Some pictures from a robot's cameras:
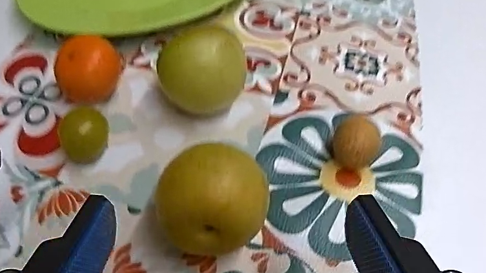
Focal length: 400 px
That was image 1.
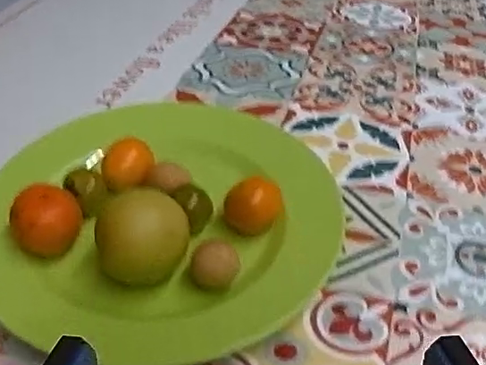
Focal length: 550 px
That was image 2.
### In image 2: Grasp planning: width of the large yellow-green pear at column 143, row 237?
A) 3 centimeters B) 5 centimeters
B

